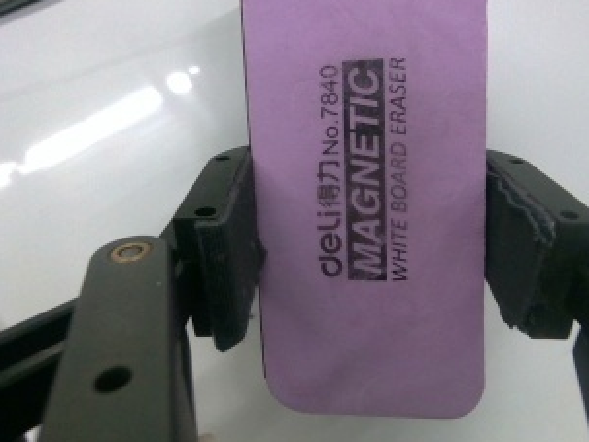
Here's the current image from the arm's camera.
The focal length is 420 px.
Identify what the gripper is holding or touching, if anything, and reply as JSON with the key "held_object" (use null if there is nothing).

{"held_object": "purple magnetic whiteboard eraser"}

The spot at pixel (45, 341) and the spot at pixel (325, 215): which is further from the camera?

The spot at pixel (325, 215).

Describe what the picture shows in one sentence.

A black gripper grasps a purple Deli magnetic whiteboard eraser between its two fingers, above a glossy white surface with bright light reflections.

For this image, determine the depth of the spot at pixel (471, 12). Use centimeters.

8.7 cm.

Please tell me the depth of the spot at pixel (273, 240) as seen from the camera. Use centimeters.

10.3 cm.

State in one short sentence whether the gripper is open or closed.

The gripper is closed on an object, with its fingers held apart by it.

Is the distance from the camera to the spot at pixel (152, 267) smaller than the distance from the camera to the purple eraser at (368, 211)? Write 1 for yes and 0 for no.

1

